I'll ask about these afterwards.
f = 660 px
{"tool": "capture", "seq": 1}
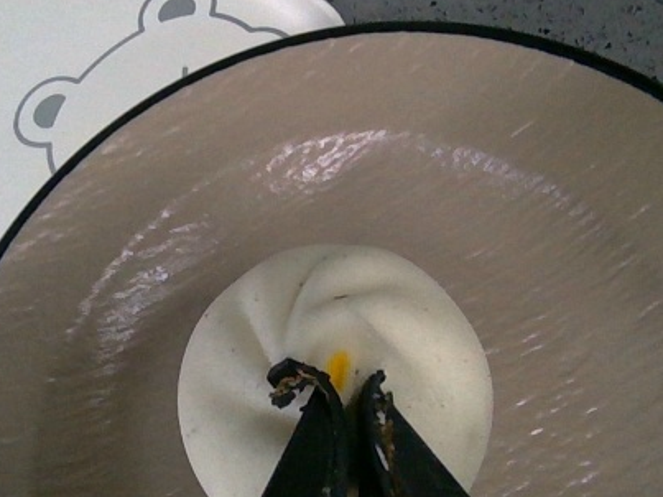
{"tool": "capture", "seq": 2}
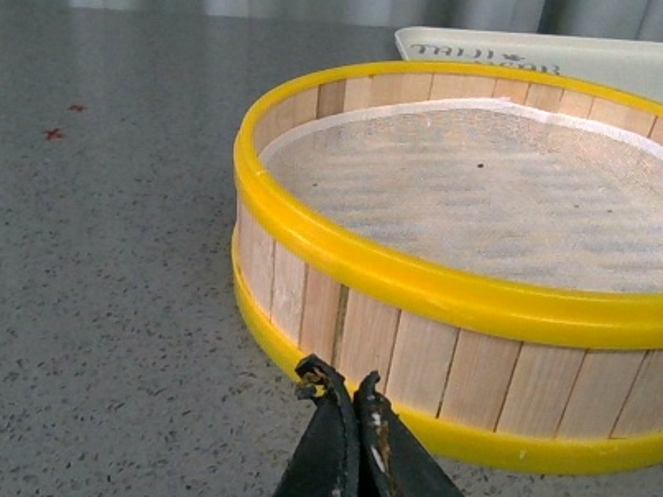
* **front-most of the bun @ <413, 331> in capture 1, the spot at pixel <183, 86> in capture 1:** the bun @ <413, 331> in capture 1
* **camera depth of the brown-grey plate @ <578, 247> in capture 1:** 16.8 cm
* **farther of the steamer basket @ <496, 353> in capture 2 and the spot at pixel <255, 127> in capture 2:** the spot at pixel <255, 127> in capture 2
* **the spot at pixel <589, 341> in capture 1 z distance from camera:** 16.1 cm
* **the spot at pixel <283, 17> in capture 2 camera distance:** 72.0 cm
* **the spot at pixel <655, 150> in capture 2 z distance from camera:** 33.1 cm
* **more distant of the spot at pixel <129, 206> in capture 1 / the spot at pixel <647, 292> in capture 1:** the spot at pixel <129, 206> in capture 1
